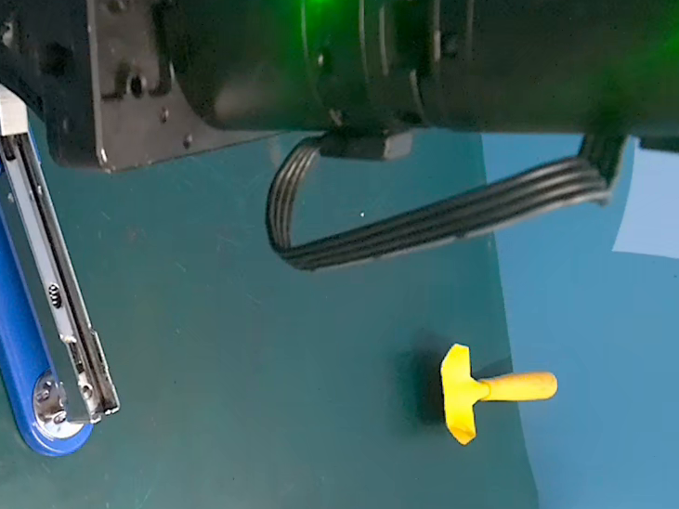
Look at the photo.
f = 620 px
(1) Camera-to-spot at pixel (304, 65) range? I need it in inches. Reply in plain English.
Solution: I'd say 5.1 in.
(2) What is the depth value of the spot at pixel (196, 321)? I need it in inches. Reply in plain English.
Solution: Close to 12.6 in.
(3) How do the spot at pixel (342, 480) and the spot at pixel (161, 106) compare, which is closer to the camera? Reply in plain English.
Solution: The spot at pixel (161, 106) is in front.
